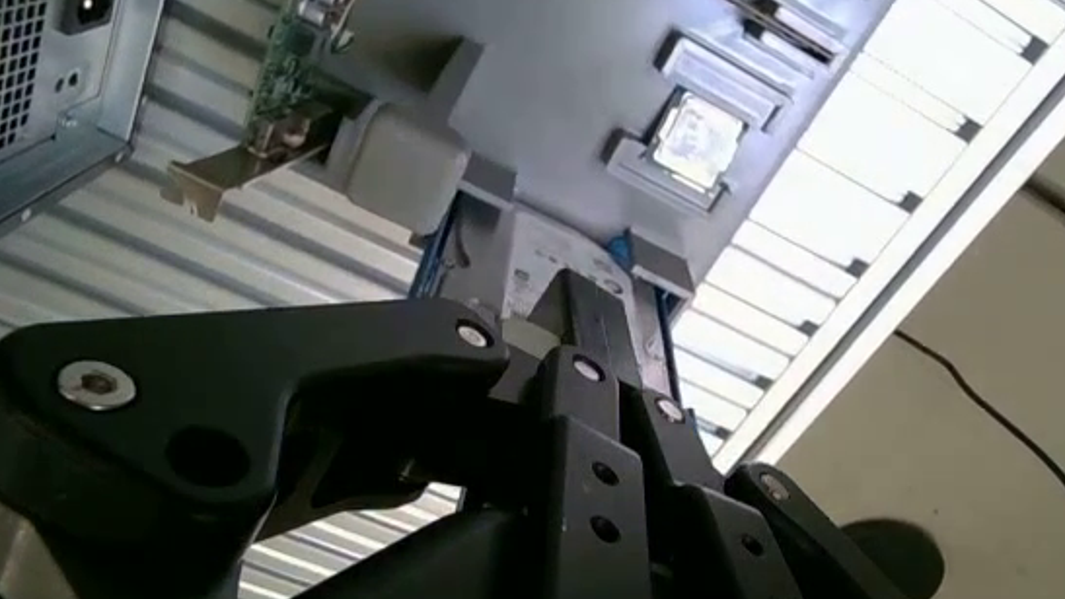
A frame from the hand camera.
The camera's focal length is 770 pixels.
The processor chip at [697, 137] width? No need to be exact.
4 centimeters

